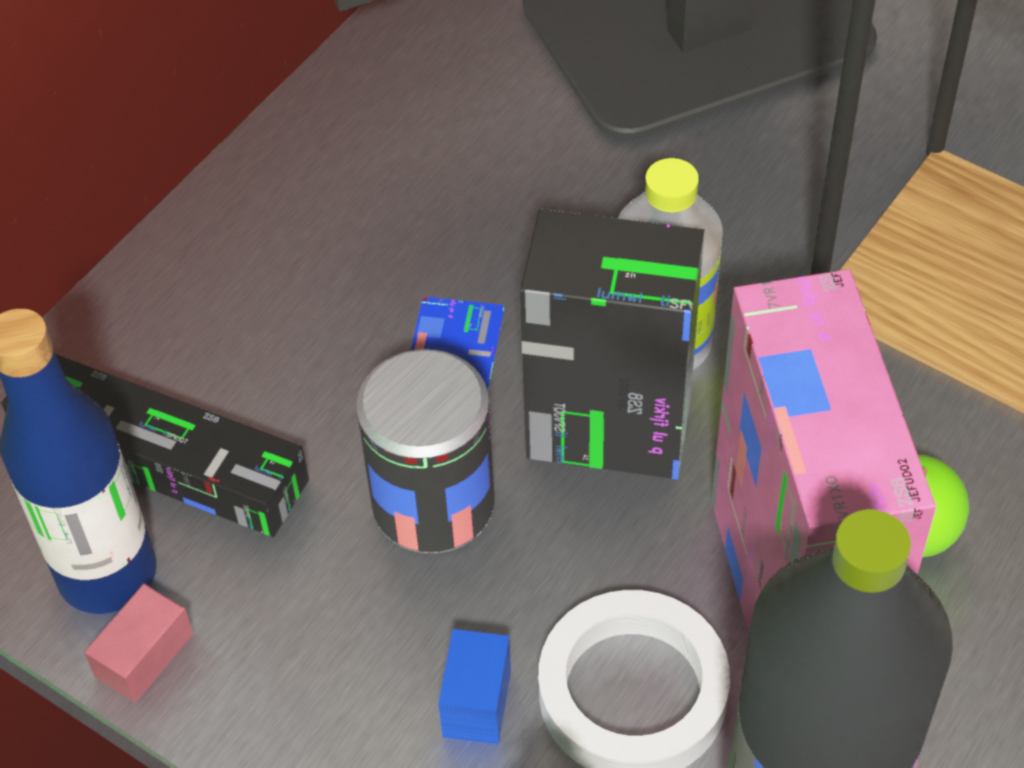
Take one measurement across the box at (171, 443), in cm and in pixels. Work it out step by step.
Actual size ≈ 5.6 cm
Opposite edges: (154, 490), (187, 403)
Size in pixels = √((187 - 154)² + (490 - 403)²) = 93 px
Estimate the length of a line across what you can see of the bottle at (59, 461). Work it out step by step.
Actual size ≈ 5.8 cm
Opposite edges: (12, 481), (115, 438)
Size in pixels = √((115 - 12)² + (481 - 438)²) = 112 px
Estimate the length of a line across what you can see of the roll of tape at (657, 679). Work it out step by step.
Actual size ≈ 10.5 cm
Opposite edges: (539, 679), (729, 679)
Size in pixels = 729 - 539 = 190 px
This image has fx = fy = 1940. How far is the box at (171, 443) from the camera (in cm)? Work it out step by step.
Distance from the camera = focal length × actual size / size in pixels = 1940 × 5.6 / 93 = 116.8 cm
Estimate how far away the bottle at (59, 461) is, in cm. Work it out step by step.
Distance from the camera = focal length × actual size / size in pixels = 1940 × 5.8 / 112 = 100.5 cm
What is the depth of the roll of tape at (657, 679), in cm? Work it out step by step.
Distance from the camera = focal length × actual size / size in pixels = 1940 × 10.5 / 190 = 107.2 cm
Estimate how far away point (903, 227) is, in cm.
128.3
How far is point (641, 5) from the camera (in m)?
1.407
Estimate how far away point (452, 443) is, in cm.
106.6
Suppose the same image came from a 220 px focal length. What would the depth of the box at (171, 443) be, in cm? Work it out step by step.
Distance from the camera = focal length × actual size / size in pixels = 220 × 5.6 / 93 = 13.2 cm
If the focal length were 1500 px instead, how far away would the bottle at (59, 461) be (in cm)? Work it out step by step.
Distance from the camera = focal length × actual size / size in pixels = 1500 × 5.8 / 112 = 77.7 cm
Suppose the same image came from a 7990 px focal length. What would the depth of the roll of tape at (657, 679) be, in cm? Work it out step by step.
Distance from the camera = focal length × actual size / size in pixels = 7990 × 10.5 / 190 = 441.6 cm
